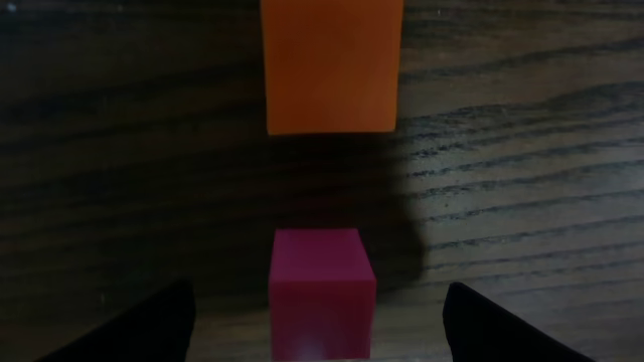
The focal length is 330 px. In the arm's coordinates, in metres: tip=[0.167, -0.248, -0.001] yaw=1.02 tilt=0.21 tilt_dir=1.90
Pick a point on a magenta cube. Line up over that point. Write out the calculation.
Magenta cube: pixel (321, 292)
Where the gripper would land: (315, 302)
Gap right in the picture ≈ 0.000 m
Gap up in the picture ≈ 0.015 m
Picture right, in the arm's axes = (cos(yaw), sin(yaw)) = (cos(1.02), sin(1.02)) = (0.523, 0.852)
Picture up, in the arm's axes = (-sin(yaw), cos(yaw)) = (-0.852, 0.523)
Move = gap right × picture right + gap up × picture up = 0.000 × (0.523, 0.852) + 0.015 × (-0.852, 0.523) = (-0.013, 0.008) m
Goal = tip + move = (0.167, -0.248) + (-0.013, 0.008) = (0.154, -0.240) m
Distance to move = √((-0.013)² + 0.008²) = 0.015 m
Already lined up (within 0.02 m)? 0.015 < 0.02, so yes
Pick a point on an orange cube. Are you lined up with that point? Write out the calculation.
Orange cube: pixel (330, 65)
Where the gripper would land: (315, 302)
Gap right in the picture ≈ 0.002 m
Gap up in the picture ≈ 0.066 m
Picture right, in the arm's axes = (cos(yaw), sin(yaw)) = (cos(1.02), sin(1.02)) = (0.523, 0.852)
Picture up, in the arm's axes = (-sin(yaw), cos(yaw)) = (-0.852, 0.523)
Move = gap right × picture right + gap up × picture up = 0.002 × (0.523, 0.852) + 0.066 × (-0.852, 0.523) = (-0.055, 0.036) m
Goal = tip + move = (0.167, -0.248) + (-0.055, 0.036) = (0.112, -0.212) m
Distance to move = √((-0.055)² + 0.036²) = 0.066 m
Lined up (within 0.02 m)? 0.066 ≥ 0.02, so no
